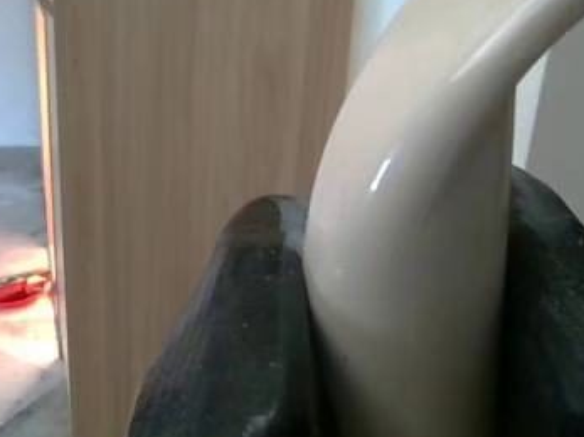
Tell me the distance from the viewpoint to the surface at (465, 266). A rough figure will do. Roughly 6 cm from the viewpoint.
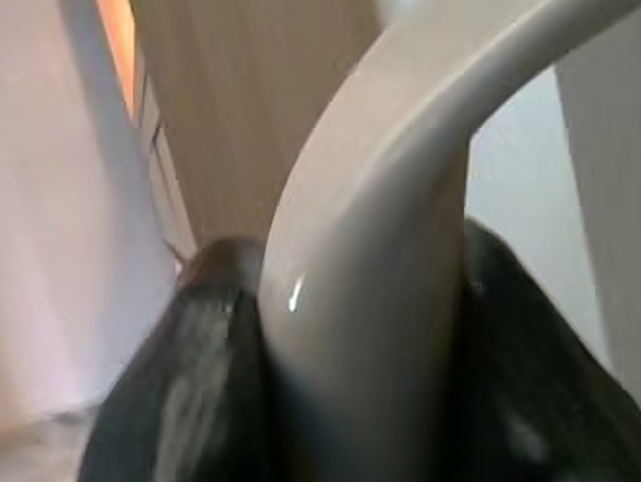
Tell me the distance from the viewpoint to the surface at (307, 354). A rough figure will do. Roughly 7 cm from the viewpoint.
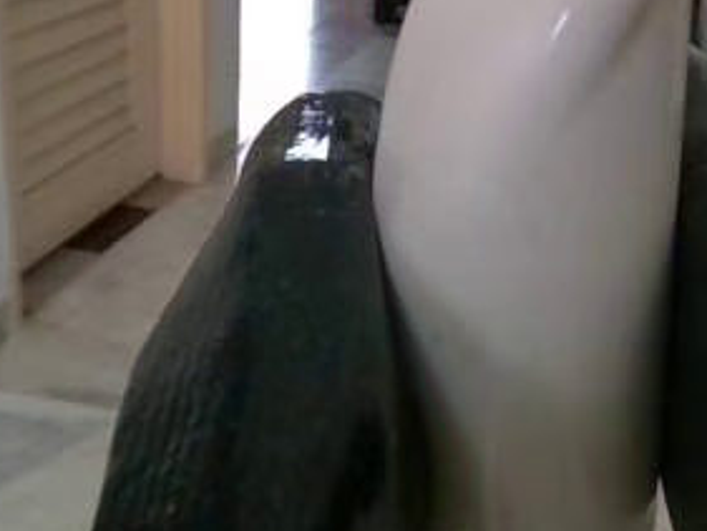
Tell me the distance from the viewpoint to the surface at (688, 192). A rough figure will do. Roughly 7 cm from the viewpoint.
